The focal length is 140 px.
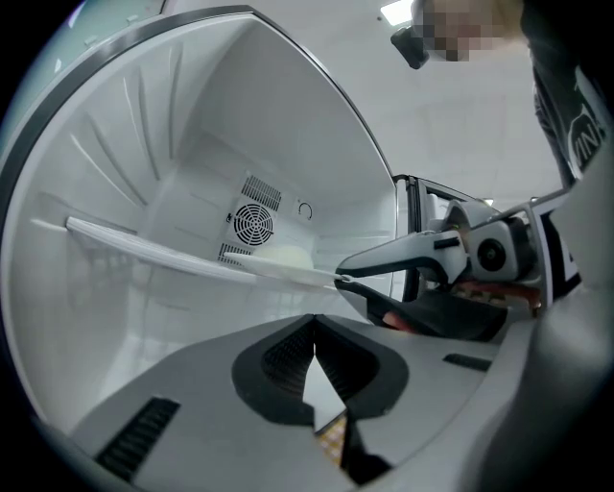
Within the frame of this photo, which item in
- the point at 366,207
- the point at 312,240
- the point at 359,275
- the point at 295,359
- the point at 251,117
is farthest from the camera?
the point at 312,240

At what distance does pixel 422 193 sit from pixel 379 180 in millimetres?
93

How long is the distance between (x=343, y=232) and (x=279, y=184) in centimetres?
18.5

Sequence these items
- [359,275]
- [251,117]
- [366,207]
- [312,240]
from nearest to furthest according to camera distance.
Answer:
[359,275]
[251,117]
[366,207]
[312,240]

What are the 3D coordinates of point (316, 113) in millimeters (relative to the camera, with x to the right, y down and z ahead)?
(10, -188, 164)

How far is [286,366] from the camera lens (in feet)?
0.23

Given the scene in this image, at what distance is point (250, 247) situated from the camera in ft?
0.87

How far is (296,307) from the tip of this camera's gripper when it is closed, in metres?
0.26

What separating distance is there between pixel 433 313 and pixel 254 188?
0.32 m

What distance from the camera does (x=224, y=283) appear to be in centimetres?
23.3

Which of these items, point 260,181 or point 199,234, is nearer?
point 199,234

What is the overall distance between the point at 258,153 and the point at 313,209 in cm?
19.6

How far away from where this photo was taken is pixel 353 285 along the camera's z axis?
0.11 m

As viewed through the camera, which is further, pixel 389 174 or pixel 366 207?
pixel 366 207

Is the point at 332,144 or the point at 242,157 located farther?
the point at 242,157

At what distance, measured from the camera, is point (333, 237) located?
0.35m

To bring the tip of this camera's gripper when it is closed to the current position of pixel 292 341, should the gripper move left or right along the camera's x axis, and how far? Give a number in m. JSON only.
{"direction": "left", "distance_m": 0.018}

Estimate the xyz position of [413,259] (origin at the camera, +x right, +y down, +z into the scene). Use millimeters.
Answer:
(83, 11, 101)

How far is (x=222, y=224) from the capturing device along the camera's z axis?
0.749 ft

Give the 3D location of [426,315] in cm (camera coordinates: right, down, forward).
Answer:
(8.2, 5.0, 8.0)

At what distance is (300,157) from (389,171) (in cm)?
18.2

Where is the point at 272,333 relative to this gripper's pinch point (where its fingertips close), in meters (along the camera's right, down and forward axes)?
(-0.029, -0.002, -0.034)

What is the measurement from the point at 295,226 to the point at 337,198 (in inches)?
4.90

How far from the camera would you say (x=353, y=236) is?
0.31m

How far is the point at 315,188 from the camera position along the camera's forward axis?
335 mm

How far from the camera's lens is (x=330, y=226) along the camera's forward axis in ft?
1.19

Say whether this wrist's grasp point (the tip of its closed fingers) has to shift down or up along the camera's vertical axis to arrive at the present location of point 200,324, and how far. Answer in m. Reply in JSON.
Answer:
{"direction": "down", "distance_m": 0.081}
